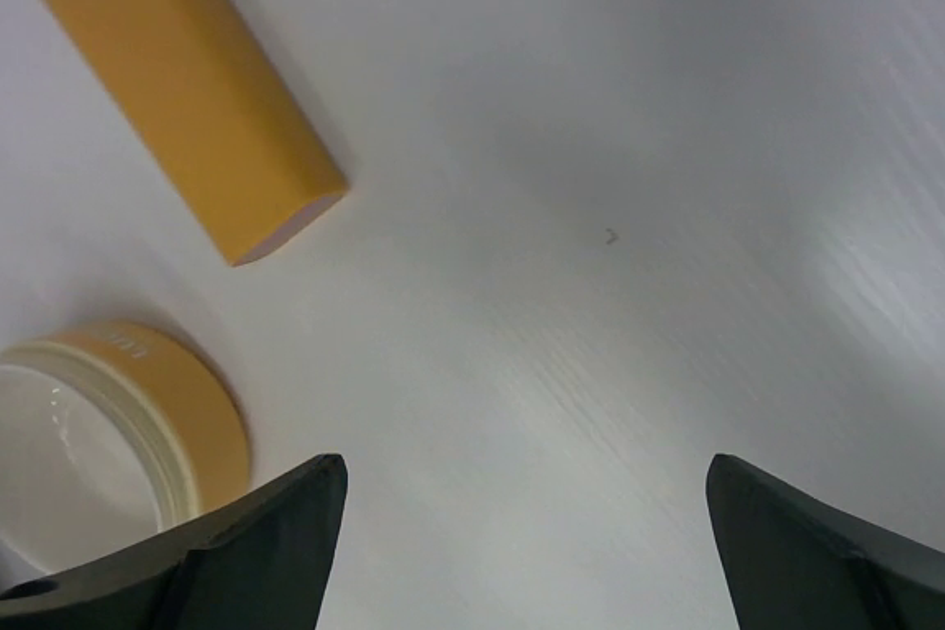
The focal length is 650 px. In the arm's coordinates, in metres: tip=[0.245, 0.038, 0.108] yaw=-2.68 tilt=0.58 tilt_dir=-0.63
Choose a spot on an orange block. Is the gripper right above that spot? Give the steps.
Orange block: at (173, 51)
Where the gripper would land: (605, 349)
Offset right in the picture: about -0.142 m
Offset up in the picture: about 0.102 m
Picture right, in the arm's axes = (cos(yaw), sin(yaw)) = (cos(-2.68), sin(-2.68)) = (-0.895, -0.445)
Picture up, in the arm's axes = (-sin(yaw), cos(yaw)) = (0.445, -0.895)
Move = offset right * picture right + offset up * picture up = -0.142 * (-0.895, -0.445) + 0.102 * (0.445, -0.895) = (0.172, -0.028) m
Target = tip + move = (0.245, 0.038) + (0.172, -0.028) = (0.417, 0.010) m
Length of the move = sqrt(0.172^2 + (-0.028)^2) = 0.174 m
Lined up (within 0.02 m)? 0.174 >= 0.02, so no
